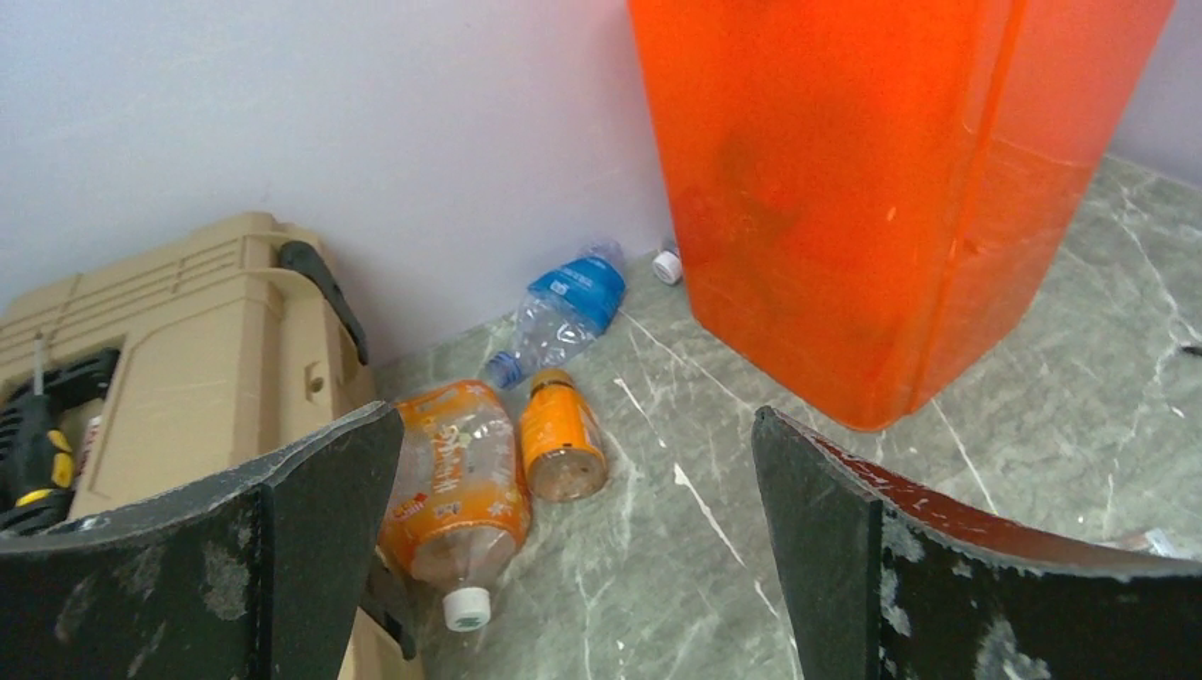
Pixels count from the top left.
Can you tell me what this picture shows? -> A gripper's two dark jaws reach over a grey marbled floor with several plastic bottles lying between a tan case and a tall orange container.
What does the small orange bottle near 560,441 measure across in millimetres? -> 60 mm
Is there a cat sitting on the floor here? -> No, there is no cat in view.
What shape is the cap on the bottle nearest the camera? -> It is a short, round cylinder.
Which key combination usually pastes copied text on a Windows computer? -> Ctrl and V
